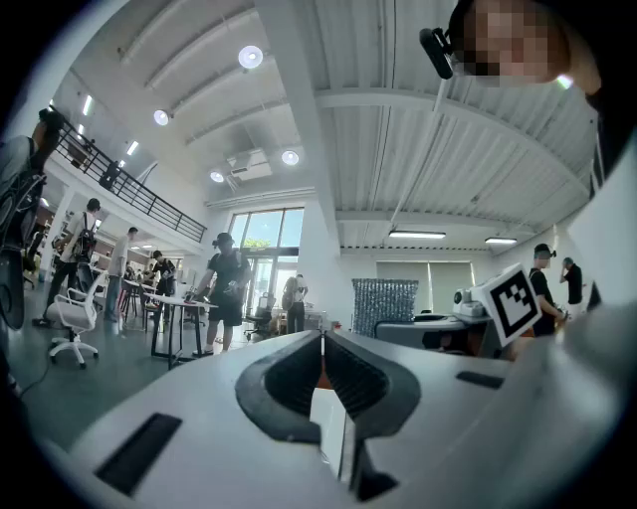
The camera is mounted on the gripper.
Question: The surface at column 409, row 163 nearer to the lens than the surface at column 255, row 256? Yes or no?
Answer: Yes.

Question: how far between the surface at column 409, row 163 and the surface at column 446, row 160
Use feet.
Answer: 1.5 feet.

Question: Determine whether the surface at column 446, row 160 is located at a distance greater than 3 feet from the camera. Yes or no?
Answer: Yes.

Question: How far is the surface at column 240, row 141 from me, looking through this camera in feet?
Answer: 12.2 feet.

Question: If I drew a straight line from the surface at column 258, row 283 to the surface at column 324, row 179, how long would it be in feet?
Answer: 12.8 feet.

